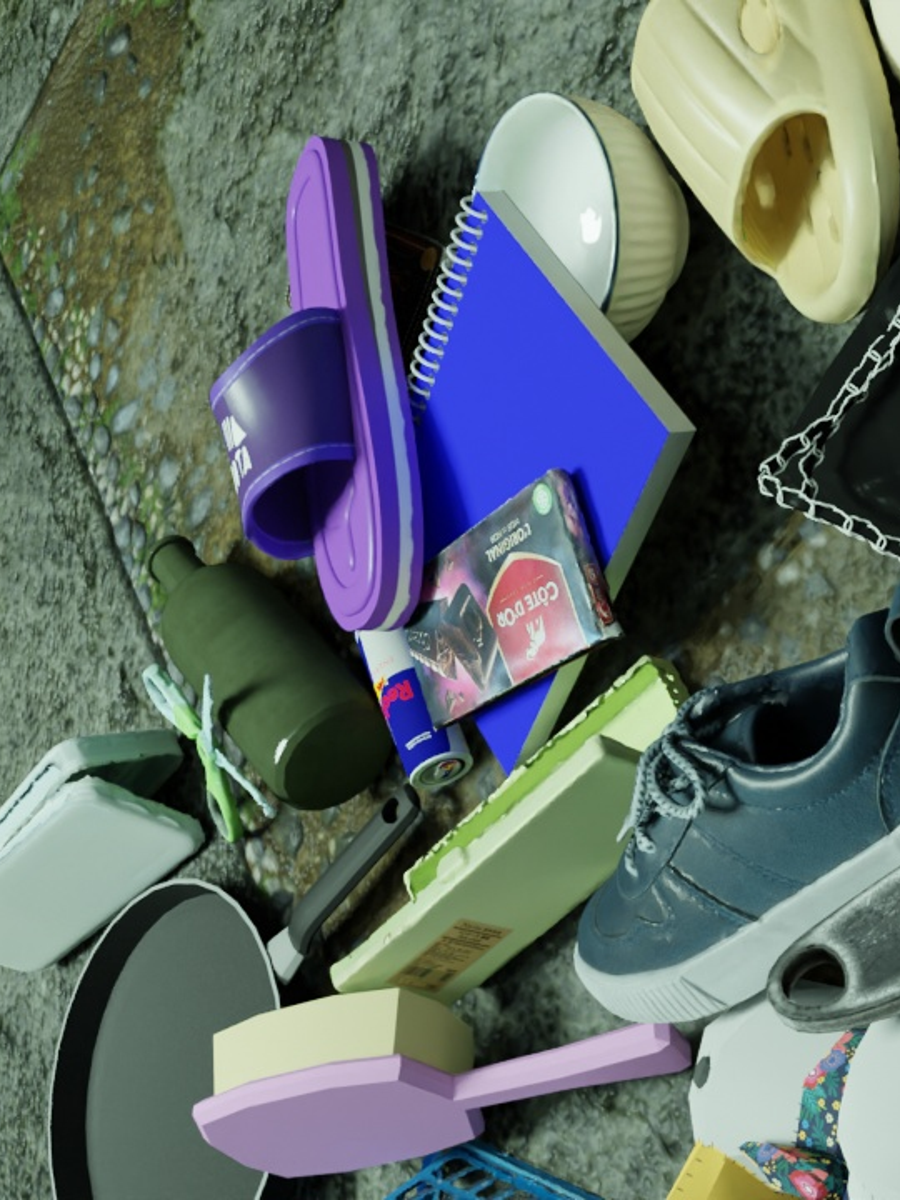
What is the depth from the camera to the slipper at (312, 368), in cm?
75.6
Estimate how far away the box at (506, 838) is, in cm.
67.5
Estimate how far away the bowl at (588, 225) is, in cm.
67.4
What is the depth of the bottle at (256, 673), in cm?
83.2
